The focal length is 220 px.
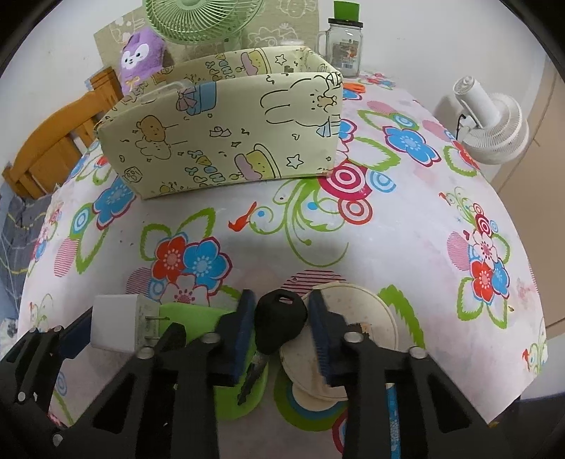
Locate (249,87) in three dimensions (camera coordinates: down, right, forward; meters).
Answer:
(-0.096, -0.019, 0.109)

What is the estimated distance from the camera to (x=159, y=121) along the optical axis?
0.384ft

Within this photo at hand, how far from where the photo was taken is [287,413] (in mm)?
101

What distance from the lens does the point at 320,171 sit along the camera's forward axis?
179mm

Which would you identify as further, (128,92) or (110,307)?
(128,92)

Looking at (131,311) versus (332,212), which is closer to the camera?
(131,311)

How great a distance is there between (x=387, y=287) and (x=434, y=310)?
0.04 m

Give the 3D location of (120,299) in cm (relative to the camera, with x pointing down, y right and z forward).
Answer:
(3.6, -10.0, 10.5)

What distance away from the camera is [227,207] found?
0.18 metres

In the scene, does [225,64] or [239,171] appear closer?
[239,171]

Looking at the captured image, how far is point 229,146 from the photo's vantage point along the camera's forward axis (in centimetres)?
14.9

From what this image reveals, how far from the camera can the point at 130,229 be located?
0.580ft

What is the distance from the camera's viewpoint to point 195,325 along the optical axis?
0.402 feet

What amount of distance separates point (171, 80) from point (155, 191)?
16.2 centimetres

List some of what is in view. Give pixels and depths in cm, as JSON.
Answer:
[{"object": "green tray", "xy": [190, 314], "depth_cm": 12.7}, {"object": "round cream dish", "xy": [371, 307], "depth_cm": 12.4}, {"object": "black-headed key", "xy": [278, 317], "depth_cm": 11.0}]

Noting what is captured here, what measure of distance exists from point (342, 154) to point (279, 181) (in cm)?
7.7

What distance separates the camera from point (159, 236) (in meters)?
0.17
